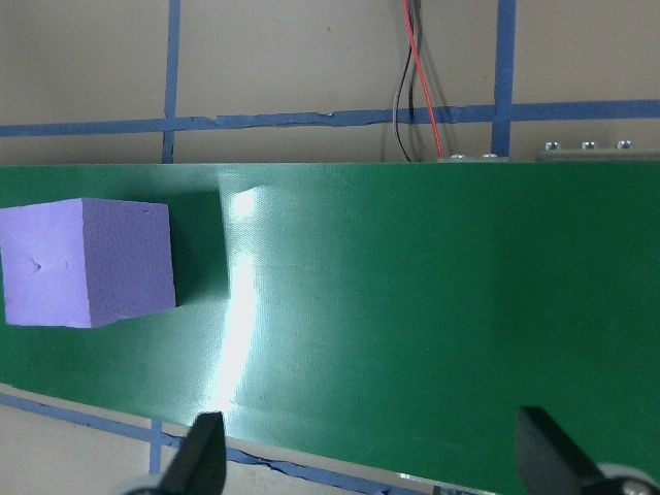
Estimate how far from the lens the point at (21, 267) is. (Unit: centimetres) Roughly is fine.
25 centimetres.
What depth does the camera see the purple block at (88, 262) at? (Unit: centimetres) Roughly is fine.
23 centimetres.
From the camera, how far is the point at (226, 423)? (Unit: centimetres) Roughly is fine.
26 centimetres.
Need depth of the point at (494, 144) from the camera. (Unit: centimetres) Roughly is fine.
28 centimetres.
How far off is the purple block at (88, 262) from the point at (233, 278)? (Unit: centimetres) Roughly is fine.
7 centimetres.
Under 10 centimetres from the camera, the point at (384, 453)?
No.
